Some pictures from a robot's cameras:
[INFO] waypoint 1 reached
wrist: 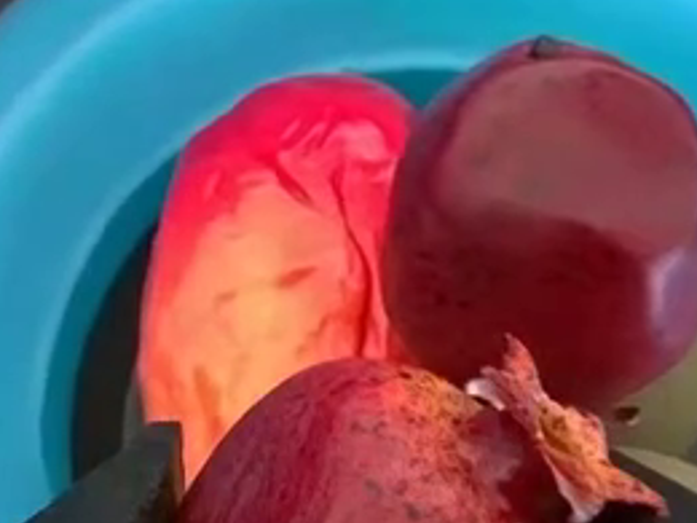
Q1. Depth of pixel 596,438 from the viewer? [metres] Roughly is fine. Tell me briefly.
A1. Roughly 0.09 meters from the viewpoint.

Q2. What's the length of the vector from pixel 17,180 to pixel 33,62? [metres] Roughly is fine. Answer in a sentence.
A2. I get 0.02 meters.

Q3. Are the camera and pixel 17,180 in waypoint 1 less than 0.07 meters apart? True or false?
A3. False

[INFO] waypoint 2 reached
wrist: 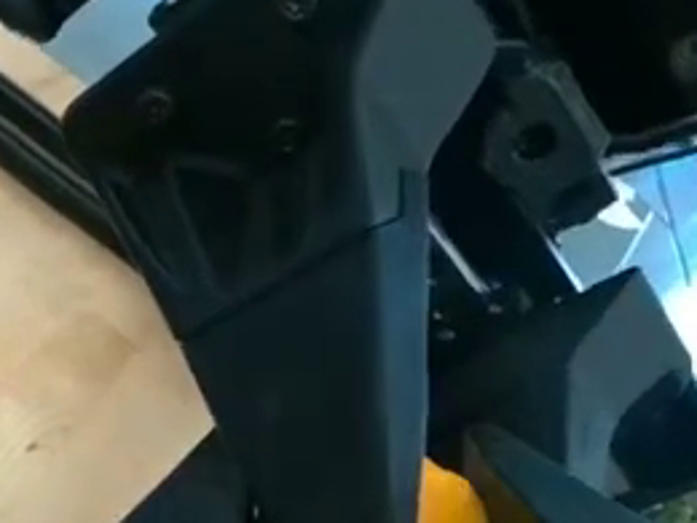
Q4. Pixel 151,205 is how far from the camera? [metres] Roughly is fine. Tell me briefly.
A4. Approximately 0.12 meters.

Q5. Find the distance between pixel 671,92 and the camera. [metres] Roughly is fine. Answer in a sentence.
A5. It's 0.16 meters away.

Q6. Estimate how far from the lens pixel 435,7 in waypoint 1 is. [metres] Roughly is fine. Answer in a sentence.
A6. It's 0.17 meters away.

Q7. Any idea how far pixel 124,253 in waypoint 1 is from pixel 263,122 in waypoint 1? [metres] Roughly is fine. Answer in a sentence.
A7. My estimate is 0.04 meters.

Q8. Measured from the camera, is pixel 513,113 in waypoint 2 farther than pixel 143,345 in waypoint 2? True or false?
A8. False

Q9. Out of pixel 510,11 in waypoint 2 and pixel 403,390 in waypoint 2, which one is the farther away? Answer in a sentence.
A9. My answer is pixel 510,11 in waypoint 2.

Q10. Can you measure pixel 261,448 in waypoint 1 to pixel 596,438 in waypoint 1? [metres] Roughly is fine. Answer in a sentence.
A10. It comes to 0.03 meters.

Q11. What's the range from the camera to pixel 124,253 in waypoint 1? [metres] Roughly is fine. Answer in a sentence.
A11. Pixel 124,253 in waypoint 1 sits about 0.17 meters away.

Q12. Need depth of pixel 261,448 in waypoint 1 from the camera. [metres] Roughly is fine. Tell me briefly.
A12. 0.08 meters.

